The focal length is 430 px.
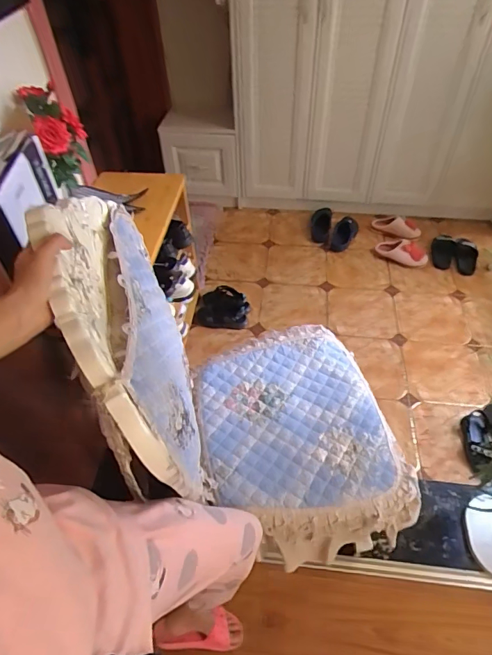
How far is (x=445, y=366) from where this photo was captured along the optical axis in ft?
5.41

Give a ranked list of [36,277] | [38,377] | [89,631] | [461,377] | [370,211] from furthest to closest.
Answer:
1. [370,211]
2. [461,377]
3. [38,377]
4. [36,277]
5. [89,631]

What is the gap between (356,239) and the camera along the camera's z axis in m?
2.07

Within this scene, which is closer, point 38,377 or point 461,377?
point 38,377

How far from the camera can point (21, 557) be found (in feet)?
0.96

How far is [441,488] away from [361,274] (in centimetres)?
97.9

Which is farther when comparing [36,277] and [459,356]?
[459,356]

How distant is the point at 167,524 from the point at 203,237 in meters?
1.69

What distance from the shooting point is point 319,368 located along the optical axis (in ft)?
3.61

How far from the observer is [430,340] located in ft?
5.70

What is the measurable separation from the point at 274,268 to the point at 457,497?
3.795 feet

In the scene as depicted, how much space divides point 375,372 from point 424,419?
24.8 centimetres

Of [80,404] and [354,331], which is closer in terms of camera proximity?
[80,404]

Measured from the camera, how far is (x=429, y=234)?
6.753ft

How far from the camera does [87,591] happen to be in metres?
0.33

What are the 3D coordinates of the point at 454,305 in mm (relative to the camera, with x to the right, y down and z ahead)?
(904, -95, 1853)

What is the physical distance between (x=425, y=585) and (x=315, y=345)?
2.475 ft

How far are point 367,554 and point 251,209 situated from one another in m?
1.62

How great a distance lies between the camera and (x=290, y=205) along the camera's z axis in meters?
2.19

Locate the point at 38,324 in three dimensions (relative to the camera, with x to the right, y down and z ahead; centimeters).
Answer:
(-23.7, -0.4, 48.8)

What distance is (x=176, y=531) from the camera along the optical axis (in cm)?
62.9

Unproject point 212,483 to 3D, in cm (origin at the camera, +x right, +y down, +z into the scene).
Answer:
(-6.9, 32.3, 88.2)

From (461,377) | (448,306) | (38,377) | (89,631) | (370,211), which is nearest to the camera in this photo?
(89,631)
